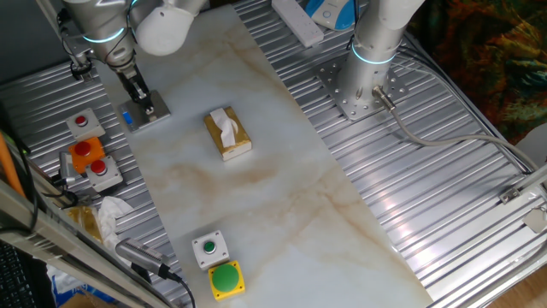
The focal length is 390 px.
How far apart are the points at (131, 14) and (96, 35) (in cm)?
11.8
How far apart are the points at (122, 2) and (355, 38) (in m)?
0.594
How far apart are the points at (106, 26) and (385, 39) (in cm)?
65.8
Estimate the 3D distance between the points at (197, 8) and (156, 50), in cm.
11.9
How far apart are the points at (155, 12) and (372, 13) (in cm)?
51.9
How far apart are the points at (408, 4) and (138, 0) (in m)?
0.588
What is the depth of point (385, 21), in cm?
94.7
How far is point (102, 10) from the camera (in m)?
0.778
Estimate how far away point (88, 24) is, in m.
0.802
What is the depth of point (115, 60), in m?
0.909
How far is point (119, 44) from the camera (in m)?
0.879
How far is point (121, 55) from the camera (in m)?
0.906
